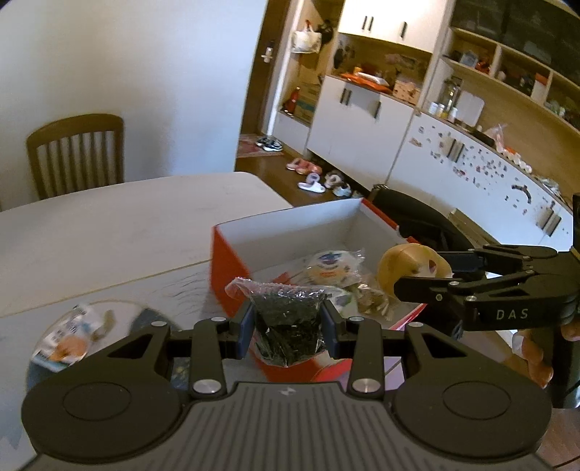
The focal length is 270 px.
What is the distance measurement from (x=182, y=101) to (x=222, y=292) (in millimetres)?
1055

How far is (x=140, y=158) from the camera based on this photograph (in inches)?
42.63

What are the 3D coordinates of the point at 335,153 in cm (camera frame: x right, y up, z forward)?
(42.7, 80.5, 241.0)

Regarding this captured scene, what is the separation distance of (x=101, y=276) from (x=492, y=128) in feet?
7.387

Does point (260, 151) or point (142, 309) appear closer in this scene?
point (142, 309)

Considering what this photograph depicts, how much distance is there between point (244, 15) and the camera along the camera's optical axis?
0.897 m

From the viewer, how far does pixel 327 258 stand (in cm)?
40.3

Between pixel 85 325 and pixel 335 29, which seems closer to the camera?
pixel 85 325

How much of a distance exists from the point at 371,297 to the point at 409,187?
1765mm

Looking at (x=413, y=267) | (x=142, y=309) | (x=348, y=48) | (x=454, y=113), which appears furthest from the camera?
(x=348, y=48)

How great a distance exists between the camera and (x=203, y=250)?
436 mm

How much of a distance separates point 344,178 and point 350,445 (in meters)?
2.555

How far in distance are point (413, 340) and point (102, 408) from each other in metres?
0.098

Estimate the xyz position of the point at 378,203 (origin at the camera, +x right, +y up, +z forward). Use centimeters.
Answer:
(26.4, 10.8, 77.2)

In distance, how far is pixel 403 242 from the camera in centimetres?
41.4

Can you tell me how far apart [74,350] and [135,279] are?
150mm

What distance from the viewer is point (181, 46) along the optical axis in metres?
0.857

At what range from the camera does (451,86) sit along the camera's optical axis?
159.0 centimetres

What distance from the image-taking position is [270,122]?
3.013 metres

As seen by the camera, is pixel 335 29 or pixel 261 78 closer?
pixel 335 29

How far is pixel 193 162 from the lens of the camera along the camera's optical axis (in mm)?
1273

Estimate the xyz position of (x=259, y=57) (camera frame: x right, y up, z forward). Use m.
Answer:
(-0.347, 2.062, 2.541)

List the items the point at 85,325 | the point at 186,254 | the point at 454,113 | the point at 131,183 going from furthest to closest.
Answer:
the point at 454,113 → the point at 131,183 → the point at 186,254 → the point at 85,325
